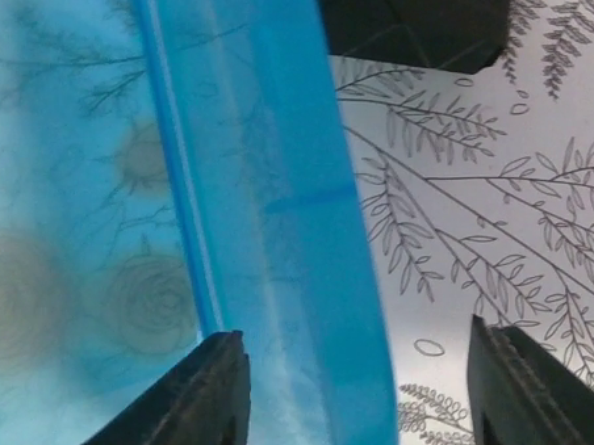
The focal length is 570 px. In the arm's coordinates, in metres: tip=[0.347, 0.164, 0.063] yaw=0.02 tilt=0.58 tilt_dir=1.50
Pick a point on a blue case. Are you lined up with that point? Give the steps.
Blue case: at (71, 285)
Where the gripper would land: (361, 319)
Gap right in the image: about -0.076 m
Gap up in the image: about 0.010 m
Image right, in the arm's axes = (cos(yaw), sin(yaw)) = (cos(0.02), sin(0.02)) = (1.000, 0.020)
Image up, in the arm's axes = (-sin(yaw), cos(yaw)) = (-0.020, 1.000)
Move = gap right * image right + gap up * image up = -0.076 * (1.000, 0.020) + 0.010 * (-0.020, 1.000) = (-0.076, 0.008) m
Goal = tip + move = (0.347, 0.164) + (-0.076, 0.008) = (0.271, 0.172) m
Length of the move = sqrt((-0.076)^2 + 0.008^2) = 0.076 m
Lined up (within 0.02 m)? 0.076 >= 0.02, so no
